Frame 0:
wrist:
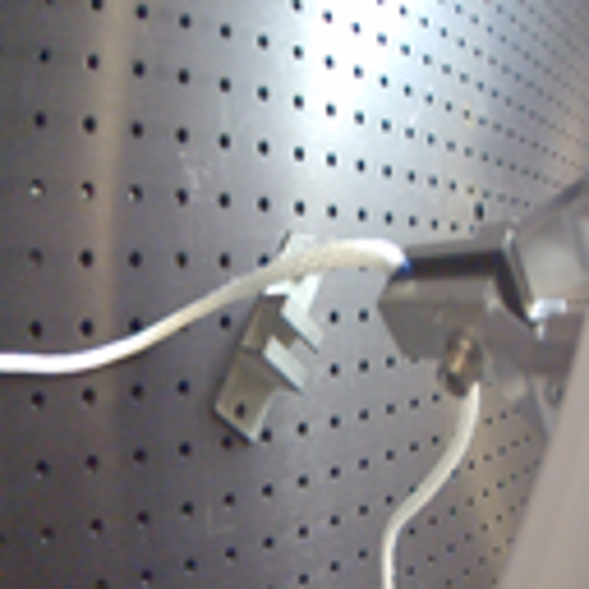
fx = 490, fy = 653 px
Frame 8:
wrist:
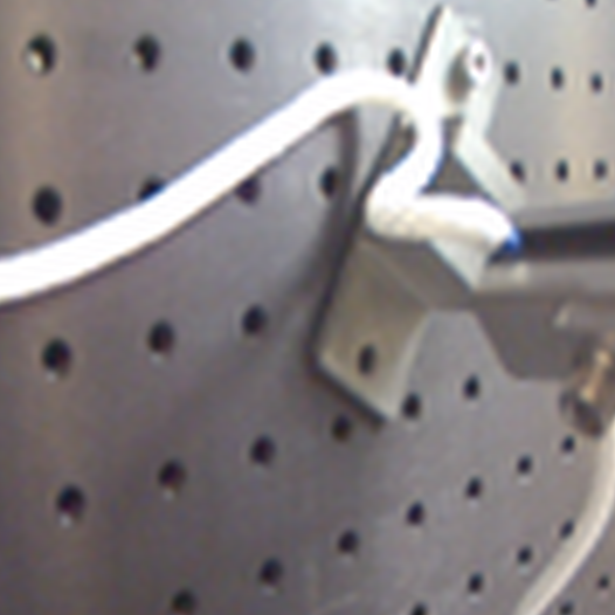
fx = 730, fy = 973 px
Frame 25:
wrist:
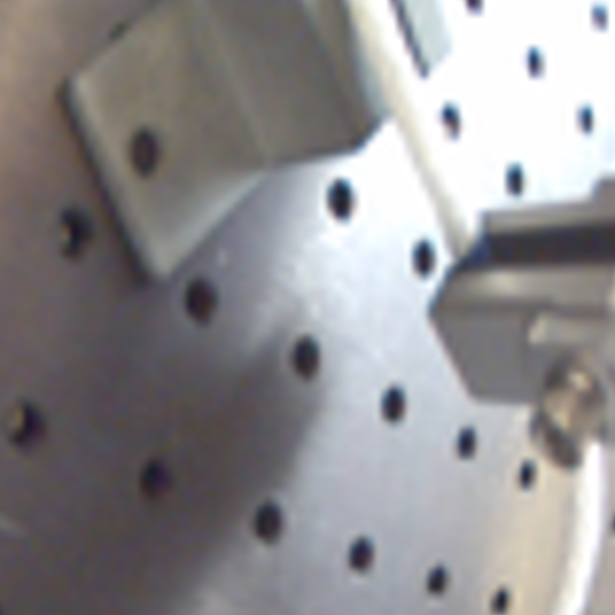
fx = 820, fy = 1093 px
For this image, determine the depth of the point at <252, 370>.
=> 14.8 cm
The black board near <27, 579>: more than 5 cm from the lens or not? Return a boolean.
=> true
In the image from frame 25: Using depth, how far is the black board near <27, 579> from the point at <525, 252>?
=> 9.0 cm
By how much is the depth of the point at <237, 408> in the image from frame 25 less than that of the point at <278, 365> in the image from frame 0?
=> 9.4 cm
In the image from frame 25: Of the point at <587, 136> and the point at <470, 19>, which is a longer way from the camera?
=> the point at <587, 136>
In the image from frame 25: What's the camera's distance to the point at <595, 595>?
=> 22.3 cm
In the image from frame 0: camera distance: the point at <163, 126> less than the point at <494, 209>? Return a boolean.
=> true
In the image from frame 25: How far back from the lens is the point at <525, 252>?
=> 13.0 cm
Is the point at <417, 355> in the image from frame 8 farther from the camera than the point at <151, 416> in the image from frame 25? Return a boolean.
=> true
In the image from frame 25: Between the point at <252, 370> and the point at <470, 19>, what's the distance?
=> 8.2 cm
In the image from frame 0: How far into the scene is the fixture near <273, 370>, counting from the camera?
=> 24.5 cm
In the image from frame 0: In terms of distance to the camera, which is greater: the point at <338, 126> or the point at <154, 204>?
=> the point at <338, 126>
